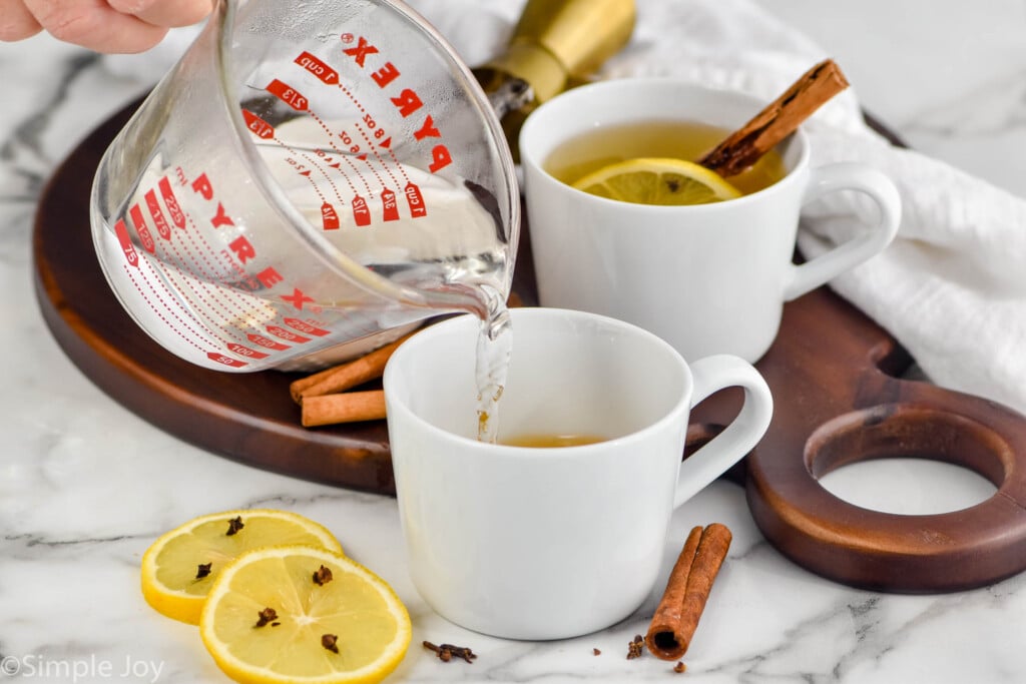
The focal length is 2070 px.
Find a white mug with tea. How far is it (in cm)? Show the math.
Position in the image: (550, 489)
Edges: (409, 551), (740, 360)
Size in pixels = √((740 - 409)² + (551 - 360)²) = 382 px
True size ≈ 10.6 cm
Distance = focal length · true size / size in pixels = 2070 · 10.6 / 382 = 57.4 cm
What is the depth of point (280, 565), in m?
0.579
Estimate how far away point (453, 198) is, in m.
0.600
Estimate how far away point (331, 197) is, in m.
0.596
